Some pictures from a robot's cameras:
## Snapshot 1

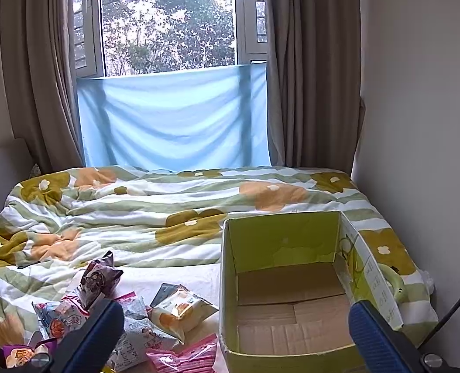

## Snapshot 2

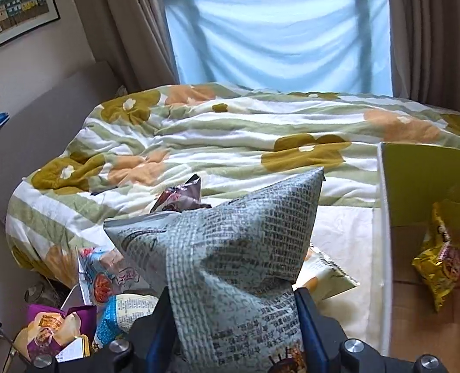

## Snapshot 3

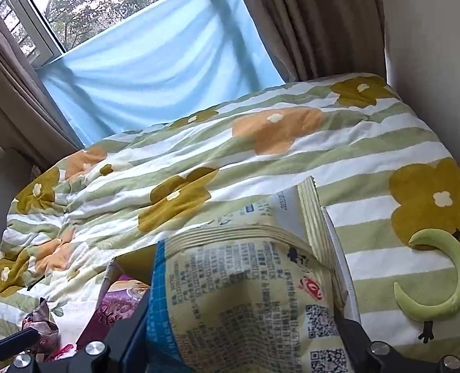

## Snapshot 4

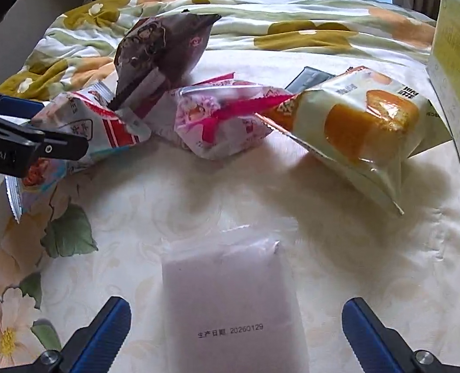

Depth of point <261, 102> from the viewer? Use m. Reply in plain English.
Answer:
Around 0.162 meters.
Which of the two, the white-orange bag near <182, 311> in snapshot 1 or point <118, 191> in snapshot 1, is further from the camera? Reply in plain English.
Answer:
Point <118, 191> in snapshot 1 is the more distant one.
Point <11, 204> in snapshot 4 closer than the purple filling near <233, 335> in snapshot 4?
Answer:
Nope.
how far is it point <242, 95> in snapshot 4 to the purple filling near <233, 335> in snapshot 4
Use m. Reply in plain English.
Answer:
Close to 0.140 meters.
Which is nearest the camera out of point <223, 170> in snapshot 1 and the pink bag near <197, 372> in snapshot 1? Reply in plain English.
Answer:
That's the pink bag near <197, 372> in snapshot 1.
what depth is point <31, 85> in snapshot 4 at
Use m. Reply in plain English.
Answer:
0.633 meters from the camera.
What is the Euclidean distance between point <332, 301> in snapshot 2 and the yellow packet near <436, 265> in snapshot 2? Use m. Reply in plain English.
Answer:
I'd say 0.126 meters.
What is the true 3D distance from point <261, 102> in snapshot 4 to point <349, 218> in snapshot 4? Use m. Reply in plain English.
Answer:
Looks like 0.089 meters.
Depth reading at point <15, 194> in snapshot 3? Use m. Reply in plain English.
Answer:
About 1.172 meters from the camera.
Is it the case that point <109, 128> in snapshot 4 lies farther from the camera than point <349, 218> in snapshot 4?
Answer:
Yep.
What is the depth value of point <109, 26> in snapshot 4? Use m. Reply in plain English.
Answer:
About 0.808 meters from the camera.
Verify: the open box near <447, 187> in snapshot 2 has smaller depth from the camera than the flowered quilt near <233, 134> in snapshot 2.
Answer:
Yep.
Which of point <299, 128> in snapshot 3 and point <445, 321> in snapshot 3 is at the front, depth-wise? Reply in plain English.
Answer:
Should be point <445, 321> in snapshot 3.
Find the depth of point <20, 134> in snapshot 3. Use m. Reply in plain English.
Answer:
Somewhere near 1.198 meters.
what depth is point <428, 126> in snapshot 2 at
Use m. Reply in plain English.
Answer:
Looks like 0.718 meters.
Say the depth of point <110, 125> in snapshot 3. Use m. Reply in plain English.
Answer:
It's roughly 1.441 meters from the lens.
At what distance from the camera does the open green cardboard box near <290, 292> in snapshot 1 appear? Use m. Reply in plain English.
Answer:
Close to 0.471 meters.
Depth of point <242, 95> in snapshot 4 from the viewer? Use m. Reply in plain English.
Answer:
It's about 0.168 meters away.
